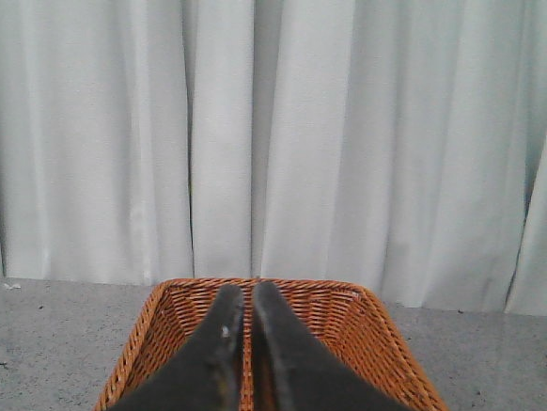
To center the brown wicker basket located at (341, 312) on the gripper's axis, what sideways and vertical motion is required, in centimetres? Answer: Move 11 cm to the right and 22 cm down.
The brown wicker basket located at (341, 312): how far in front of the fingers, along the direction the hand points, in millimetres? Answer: About 348 mm along the axis.
